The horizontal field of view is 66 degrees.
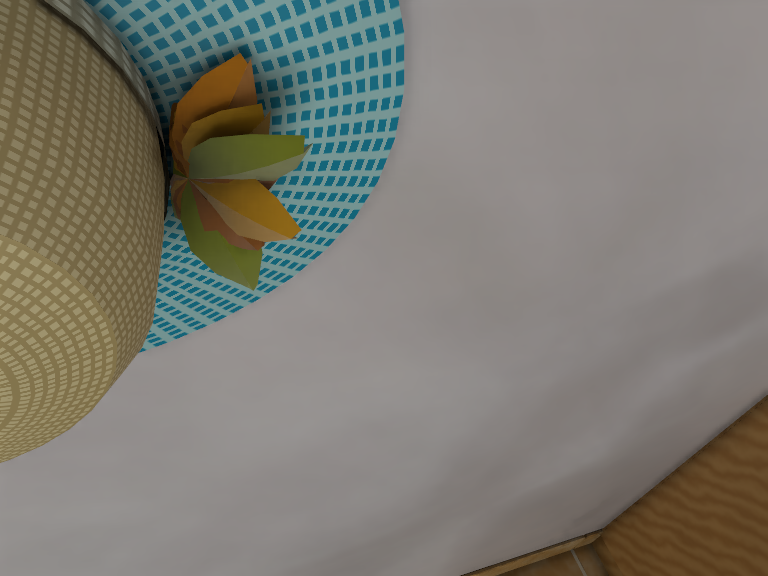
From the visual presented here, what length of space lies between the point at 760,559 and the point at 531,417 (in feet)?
2.327

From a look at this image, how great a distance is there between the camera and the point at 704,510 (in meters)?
1.203

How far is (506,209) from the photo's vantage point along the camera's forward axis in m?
0.430

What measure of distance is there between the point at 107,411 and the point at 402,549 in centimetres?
69.9

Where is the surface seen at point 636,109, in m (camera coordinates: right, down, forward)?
(0.170, -0.120, 0.399)

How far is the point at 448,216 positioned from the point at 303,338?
0.485 ft

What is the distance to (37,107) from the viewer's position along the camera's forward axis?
166mm

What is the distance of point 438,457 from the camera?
74.5 cm

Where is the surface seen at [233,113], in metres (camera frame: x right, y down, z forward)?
(-0.060, -0.070, 0.236)

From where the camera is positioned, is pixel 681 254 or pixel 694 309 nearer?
pixel 681 254

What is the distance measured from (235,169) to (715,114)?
1.204 feet

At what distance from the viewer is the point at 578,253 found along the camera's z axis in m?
0.506

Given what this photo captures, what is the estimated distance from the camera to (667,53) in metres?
0.371

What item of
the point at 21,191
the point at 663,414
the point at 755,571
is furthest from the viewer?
the point at 755,571

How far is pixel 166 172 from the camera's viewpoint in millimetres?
265

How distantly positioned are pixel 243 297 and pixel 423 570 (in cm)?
96.4

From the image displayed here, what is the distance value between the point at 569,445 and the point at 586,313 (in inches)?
14.75

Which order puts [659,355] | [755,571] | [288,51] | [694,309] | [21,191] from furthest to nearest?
[755,571] → [659,355] → [694,309] → [288,51] → [21,191]

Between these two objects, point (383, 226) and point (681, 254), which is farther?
point (681, 254)

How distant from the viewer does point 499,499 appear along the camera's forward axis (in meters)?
0.978

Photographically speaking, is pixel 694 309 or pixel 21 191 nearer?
pixel 21 191

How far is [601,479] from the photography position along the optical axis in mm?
1113

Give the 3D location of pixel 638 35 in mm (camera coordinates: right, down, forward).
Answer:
(152, -150, 352)
